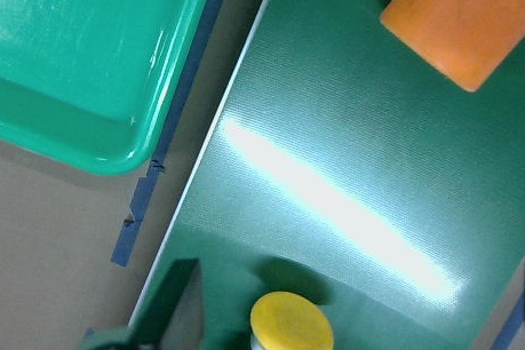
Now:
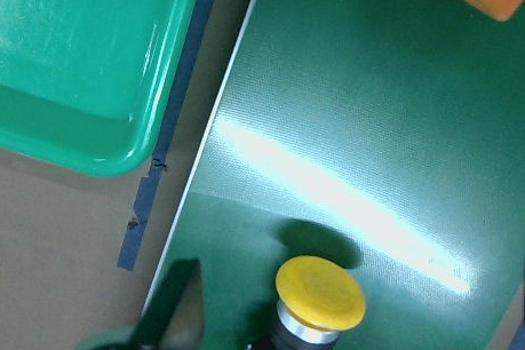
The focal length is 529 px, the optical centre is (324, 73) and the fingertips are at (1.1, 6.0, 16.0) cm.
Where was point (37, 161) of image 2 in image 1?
[39, 157]
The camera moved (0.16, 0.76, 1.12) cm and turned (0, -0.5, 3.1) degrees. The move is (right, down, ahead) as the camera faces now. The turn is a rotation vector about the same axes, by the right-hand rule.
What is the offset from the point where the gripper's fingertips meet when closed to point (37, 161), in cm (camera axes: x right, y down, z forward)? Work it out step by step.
Match in image 1: (39, 157)
Lens distortion: small
Without the rotation = (39, 157) rotated by (0, 0.5, -3.1) degrees = (50, 172)
Shift in x = 50 - 37 = 13 px
Pixels from centre = 50 - 324 = -274 px
Depth = (focal length * move right - pixels from centre * move ahead) / shift = (529 * 0.16 - (-274) * 1.12) / 13 = (84.64 - (-306.88)) / 13 = 391.52 / 13 = 30.1 cm
Right of the camera = (x - centre x) * depth / focal length = (37 - 324) * 30.1 / 529 = -16.3 cm
Down from the camera = (y - centre y) * depth / focal length = (161 - 73) * 30.1 / 529 = 5.0 cm
From the fingertips = (right, down, depth) - fingertips = (-16.3, 5.0, 30.1) - (1.1, 6.0, 16.0) = (-17.4, -1.0, 14.1) cm
Between the fingers? no
